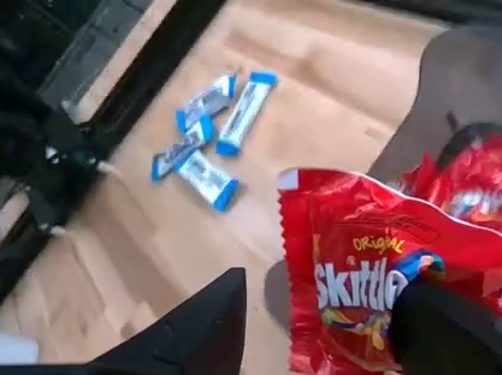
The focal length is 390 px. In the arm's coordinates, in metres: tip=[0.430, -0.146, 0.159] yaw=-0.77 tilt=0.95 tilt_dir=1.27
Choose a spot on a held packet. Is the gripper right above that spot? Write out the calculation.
Held packet: pixel (385, 283)
Spot straight below the gripper: (449, 349)
Offset right in the picture ≈ 0.016 m (measured in the arm's xy plane; from this camera angle, the point appears left of the landing spot)
Offset up in the picture ≈ -0.002 m
Picture right, in the arm's axes = (cos(yaw), sin(yaw)) = (cos(-0.77), sin(-0.77)) = (0.718, -0.696)
Picture up, in the arm's axes = (-sin(yaw), cos(yaw)) = (0.696, 0.718)
Move = offset right · picture right + offset up · picture up = 0.016 · (0.718, -0.696) + (-0.002) · (0.696, 0.718) = (0.010, -0.013) m
New position = tip + move = (0.430, -0.146) + (0.010, -0.013) = (0.440, -0.159) m
Length of the move = √(0.010² + (-0.013)²) = 0.016 m
Lined up (within 0.02 m)? 0.016 < 0.02, so yes
